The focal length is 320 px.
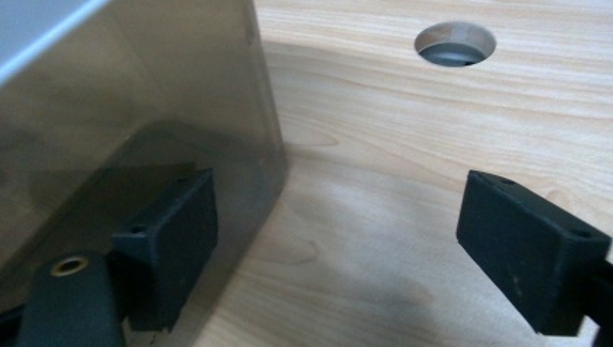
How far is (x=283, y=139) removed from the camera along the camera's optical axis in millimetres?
189

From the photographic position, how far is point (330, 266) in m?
0.141

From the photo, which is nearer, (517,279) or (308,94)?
(517,279)

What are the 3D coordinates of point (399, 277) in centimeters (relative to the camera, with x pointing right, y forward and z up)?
(3.9, 13.3, -4.4)

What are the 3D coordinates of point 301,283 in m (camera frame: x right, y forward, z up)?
(-0.002, 0.139, -0.048)

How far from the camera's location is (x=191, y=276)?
0.078 meters

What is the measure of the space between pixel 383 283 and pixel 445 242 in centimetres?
3.3

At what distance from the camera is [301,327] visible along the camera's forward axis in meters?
0.129

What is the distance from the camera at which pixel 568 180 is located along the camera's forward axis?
0.469ft

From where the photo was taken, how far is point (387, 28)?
23.4 centimetres

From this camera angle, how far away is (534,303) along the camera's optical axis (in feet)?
0.227

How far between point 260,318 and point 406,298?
61 millimetres

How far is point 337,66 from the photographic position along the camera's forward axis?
8.63 inches

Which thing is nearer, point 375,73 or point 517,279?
point 517,279

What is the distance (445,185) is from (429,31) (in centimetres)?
13.1

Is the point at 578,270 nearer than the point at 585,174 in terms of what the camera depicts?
Yes

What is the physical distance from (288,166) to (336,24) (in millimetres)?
139

